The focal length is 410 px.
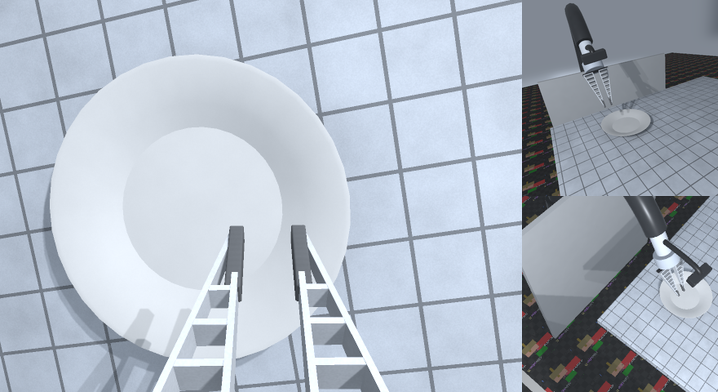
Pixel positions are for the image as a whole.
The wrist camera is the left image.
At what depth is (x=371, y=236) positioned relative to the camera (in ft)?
0.795

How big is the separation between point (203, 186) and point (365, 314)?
12.3 centimetres

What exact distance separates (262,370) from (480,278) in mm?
141

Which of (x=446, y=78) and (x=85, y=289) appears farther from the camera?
(x=85, y=289)

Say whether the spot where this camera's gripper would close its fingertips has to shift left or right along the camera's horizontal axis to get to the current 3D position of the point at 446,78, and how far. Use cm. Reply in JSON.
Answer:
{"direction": "right", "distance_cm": 10.0}

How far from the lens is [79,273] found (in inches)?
9.81

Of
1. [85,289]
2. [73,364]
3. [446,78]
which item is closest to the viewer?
[446,78]

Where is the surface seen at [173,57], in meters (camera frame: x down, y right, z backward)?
(-0.075, -0.048, -0.227)

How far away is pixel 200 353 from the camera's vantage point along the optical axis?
0.243 m

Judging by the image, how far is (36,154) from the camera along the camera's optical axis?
26.4 cm

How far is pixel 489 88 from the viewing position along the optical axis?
226 mm

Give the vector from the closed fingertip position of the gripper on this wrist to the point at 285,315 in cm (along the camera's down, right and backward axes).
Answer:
(5.4, 1.1, -8.2)

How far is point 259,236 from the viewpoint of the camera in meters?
0.247

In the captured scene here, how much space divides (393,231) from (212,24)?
16.0cm

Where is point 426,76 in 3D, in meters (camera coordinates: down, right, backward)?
(-0.066, 0.091, -0.230)

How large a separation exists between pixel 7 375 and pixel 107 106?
20.0 cm

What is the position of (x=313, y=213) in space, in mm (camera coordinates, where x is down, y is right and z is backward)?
(10, 30, -233)

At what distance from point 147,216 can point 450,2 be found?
0.210m

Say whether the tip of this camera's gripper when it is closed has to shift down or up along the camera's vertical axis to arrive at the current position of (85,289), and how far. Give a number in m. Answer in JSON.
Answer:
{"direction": "down", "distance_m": 0.042}

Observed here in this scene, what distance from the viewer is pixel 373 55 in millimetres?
232

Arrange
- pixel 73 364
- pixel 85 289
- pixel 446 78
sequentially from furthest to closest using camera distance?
pixel 73 364 > pixel 85 289 > pixel 446 78

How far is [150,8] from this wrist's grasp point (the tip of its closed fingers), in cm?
16.9

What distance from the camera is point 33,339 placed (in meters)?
0.278

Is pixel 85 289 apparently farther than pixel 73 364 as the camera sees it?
No

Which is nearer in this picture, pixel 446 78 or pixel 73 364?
pixel 446 78

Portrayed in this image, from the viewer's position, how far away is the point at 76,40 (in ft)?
0.832

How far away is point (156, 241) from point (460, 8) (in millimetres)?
217
